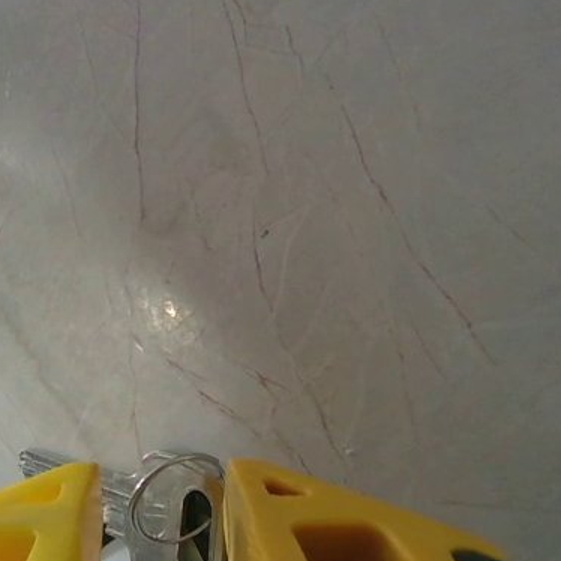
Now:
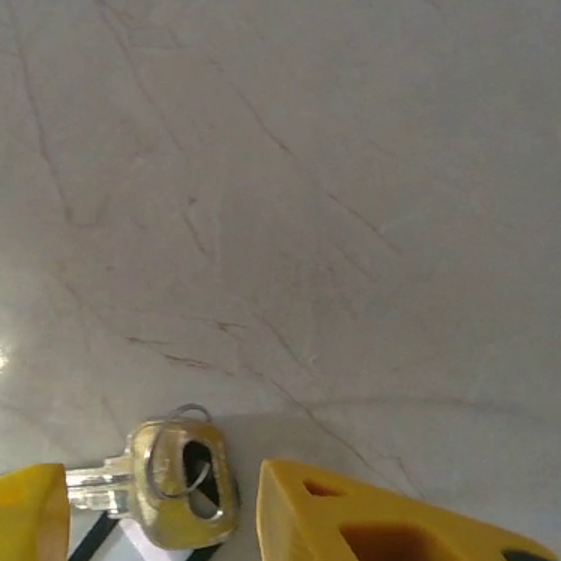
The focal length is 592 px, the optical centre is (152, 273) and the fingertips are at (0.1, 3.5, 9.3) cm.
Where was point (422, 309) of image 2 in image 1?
[505, 443]
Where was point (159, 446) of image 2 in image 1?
[158, 482]
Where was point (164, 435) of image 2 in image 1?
[167, 473]
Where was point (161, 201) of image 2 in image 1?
[233, 225]
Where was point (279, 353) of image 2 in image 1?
[316, 431]
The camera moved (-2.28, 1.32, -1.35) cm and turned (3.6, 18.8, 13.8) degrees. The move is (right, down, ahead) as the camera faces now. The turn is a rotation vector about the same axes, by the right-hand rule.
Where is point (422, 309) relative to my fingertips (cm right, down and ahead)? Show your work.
Same point in image 1: (505, 443)
Lens distortion: small
Corrected for the turn = (505, 443) rotated by (-3.6, -18.8, -13.8) degrees = (312, 401)
Parallax in x = 312 - 422 = -110 px
Pixels from centre = 312 - 152 = 160 px
Depth = (focal length * move right - pixels from centre * move ahead) / parallax = (592 * (-2.28) - 160 * (-1.35)) / (-110) = (-1349.76 - (-216)) / (-110) = -1133.76 / (-110) = 10.3 cm
Right of the camera = (x - centre x) * depth / focal length = (422 - 152) * 10.3 / 592 = 4.7 cm
Down from the camera = (y - centre y) * depth / focal length = (309 - 273) * 10.3 / 592 = 0.6 cm
From the fingertips = (right, down, depth) - fingertips = (4.7, 0.6, 10.3) - (0.1, 3.5, 9.3) = (4.6, -2.9, 1.0) cm
Between the fingers? no
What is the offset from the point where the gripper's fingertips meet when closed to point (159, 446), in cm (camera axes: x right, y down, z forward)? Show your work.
Same point in image 1: (158, 482)
Lens distortion: small
Corrected for the turn = (158, 482) rotated by (-3.6, -18.8, -13.8) degrees = (16, 550)
Parallax in x = 16 - 159 = -143 px
Pixels from centre = 16 - 152 = -136 px
Depth = (focal length * move right - pixels from centre * move ahead) / parallax = (592 * (-2.28) - (-136) * (-1.35)) / (-143) = (-1349.76 - 183.6) / (-143) = -1533.36 / (-143) = 10.7 cm
Right of the camera = (x - centre x) * depth / focal length = (159 - 152) * 10.7 / 592 = 0.1 cm
Down from the camera = (y - centre y) * depth / focal length = (446 - 273) * 10.7 / 592 = 3.1 cm
From the fingertips = (right, down, depth) - fingertips = (0.1, 3.1, 10.7) - (0.1, 3.5, 9.3) = (0.0, -0.4, 1.4) cm
Between the fingers? maybe
